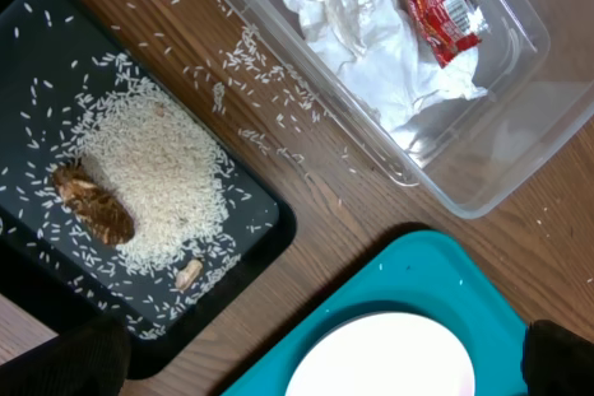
Q: What is the true length of the brown scrap, not its size in pixels?
A: approximately 7.4 centimetres
Q: Find the distance between the red wrapper at (440, 7) and the brown scrap at (96, 201).
A: approximately 30.0 centimetres
Q: Can you tell how far the red wrapper is from the camera?
A: approximately 32.1 centimetres
